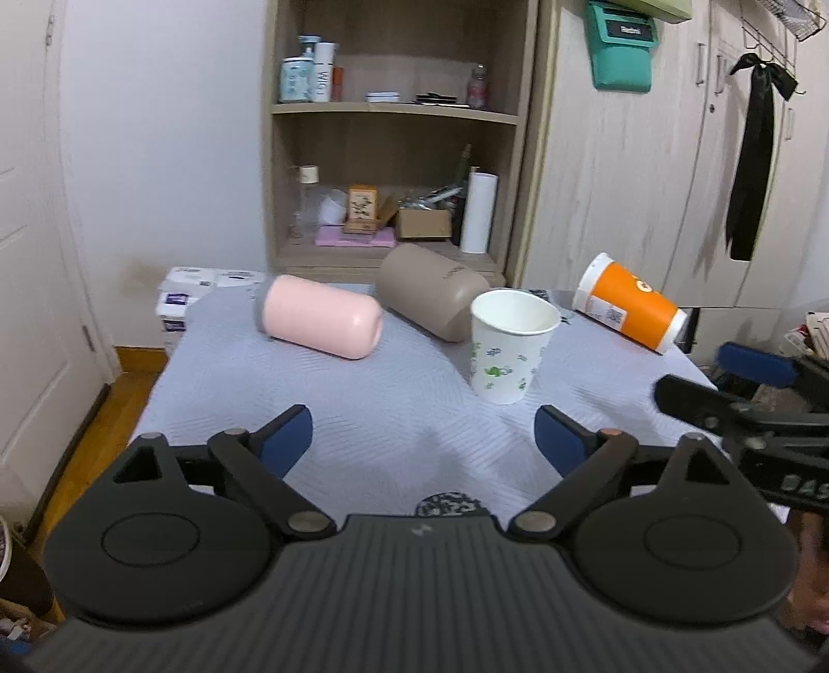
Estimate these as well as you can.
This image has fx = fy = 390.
Q1. From this view, does the white cup at (x=496, y=358) appear narrower than 5.9 inches? (yes/no)
A1. Yes.

Q2. Looking at the white paper roll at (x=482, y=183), would the white cup at (x=496, y=358) have to come closer to the camera or go farther from it to end up there?
A2. farther

Q3. To get to the pink cup at (x=320, y=316), must the orange cup at (x=611, y=295) move right or left in the picture?
A3. left

Q4. To get the pink cup at (x=320, y=316) over to the white cup at (x=496, y=358), would it have to go right or left in the image?
A4. right

Q5. Imagine someone sliding the pink cup at (x=320, y=316) over to the white paper roll. Right or left, in the image?
A5. right

Q6. Is the orange cup at (x=611, y=295) supposed to come closer to the camera or go farther from the camera to get to the white paper roll?
A6. farther

